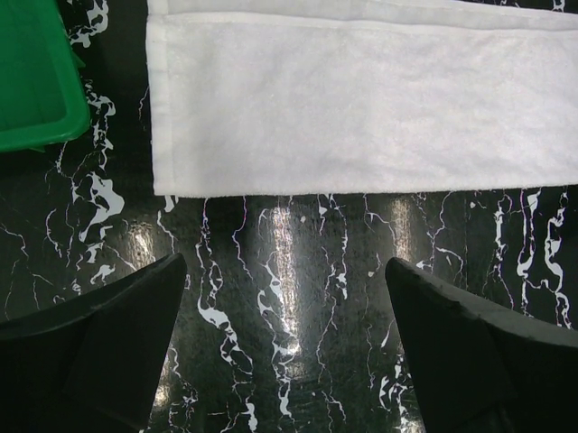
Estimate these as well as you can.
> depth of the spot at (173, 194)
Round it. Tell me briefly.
Somewhere near 31 cm.
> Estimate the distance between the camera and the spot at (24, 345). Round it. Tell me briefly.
Depth: 6 cm.
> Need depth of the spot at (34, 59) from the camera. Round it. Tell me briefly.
28 cm from the camera.
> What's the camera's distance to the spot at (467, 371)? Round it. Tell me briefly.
About 8 cm.
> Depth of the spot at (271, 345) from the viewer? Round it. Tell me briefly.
Approximately 34 cm.
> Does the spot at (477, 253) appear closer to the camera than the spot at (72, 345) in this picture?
No.
